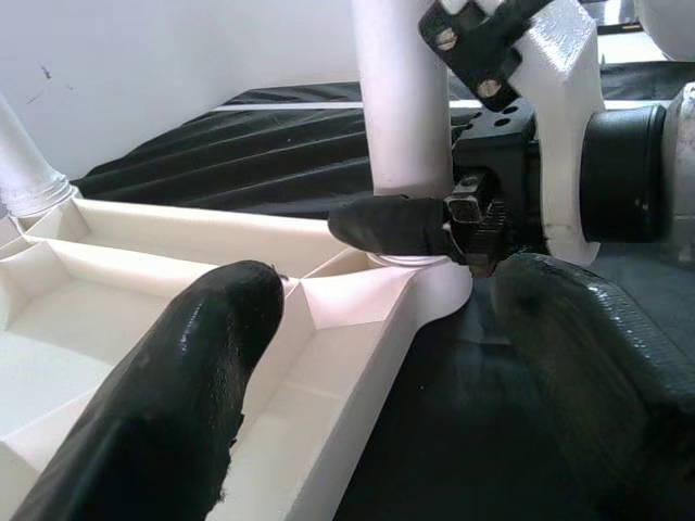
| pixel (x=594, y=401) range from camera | 2.6 inches |
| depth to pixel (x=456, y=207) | 5.7 inches |
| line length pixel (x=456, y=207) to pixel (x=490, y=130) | 1.1 inches |
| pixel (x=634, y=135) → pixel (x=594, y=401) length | 3.6 inches |
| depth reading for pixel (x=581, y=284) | 2.9 inches |
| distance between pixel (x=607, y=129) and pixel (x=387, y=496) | 5.7 inches |
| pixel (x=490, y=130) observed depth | 5.6 inches |
